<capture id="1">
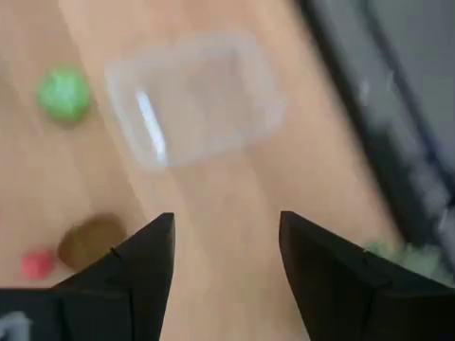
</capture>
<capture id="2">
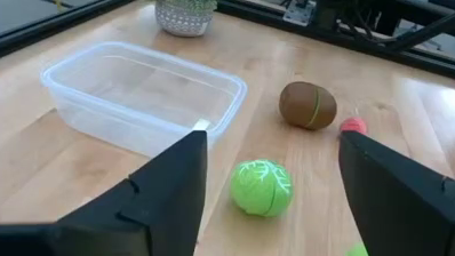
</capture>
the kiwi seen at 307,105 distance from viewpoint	41.3cm
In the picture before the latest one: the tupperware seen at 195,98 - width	20.5cm
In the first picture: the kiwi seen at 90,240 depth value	28.2cm
